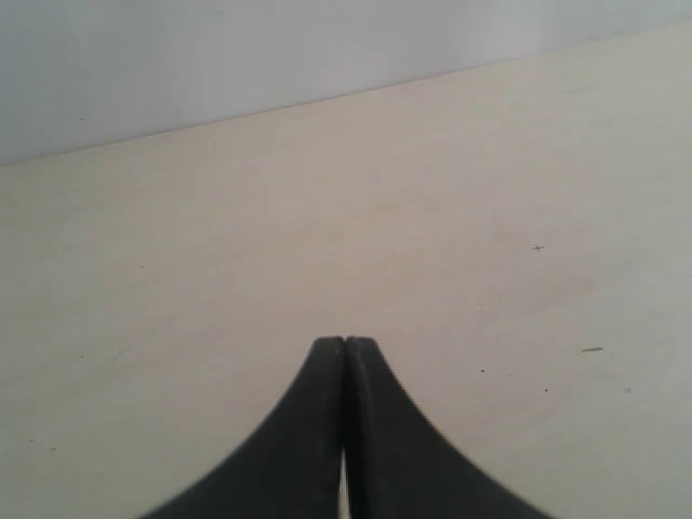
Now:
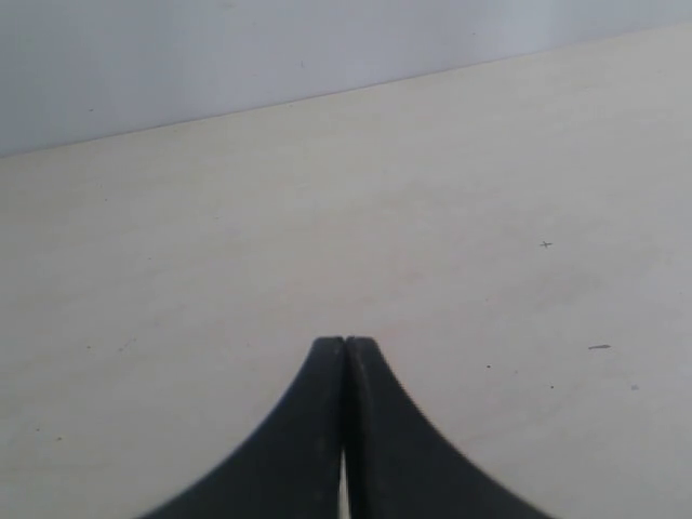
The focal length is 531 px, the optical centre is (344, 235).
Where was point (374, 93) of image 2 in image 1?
[367, 100]
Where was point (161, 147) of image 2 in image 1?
[155, 155]
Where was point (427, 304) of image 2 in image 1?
[421, 309]
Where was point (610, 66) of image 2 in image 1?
[600, 71]
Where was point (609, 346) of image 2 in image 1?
[602, 349]
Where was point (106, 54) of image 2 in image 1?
[99, 63]
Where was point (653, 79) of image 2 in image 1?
[643, 83]
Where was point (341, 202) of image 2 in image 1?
[335, 209]
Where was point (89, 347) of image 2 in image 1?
[83, 357]
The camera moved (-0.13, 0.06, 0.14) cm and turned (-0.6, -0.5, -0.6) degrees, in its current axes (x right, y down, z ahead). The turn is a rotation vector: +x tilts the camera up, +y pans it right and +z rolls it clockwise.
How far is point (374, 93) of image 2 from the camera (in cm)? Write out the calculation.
In image 1: (367, 100)
Lens distortion: small
Corrected for the turn = (367, 100) rotated by (0.6, 0.5, 0.6) degrees = (373, 94)
Disparity in x = 373 - 374 = -1 px, too small to triangulate
Depth ≈ 69.9 cm
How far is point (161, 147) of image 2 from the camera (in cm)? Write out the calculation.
In image 1: (155, 155)
Lens distortion: small
Corrected for the turn = (155, 155) rotated by (0.6, 0.5, 0.6) degrees = (161, 148)
Disparity in y = 148 - 147 = 1 px, too small to triangulate
Depth ≈ 60.9 cm
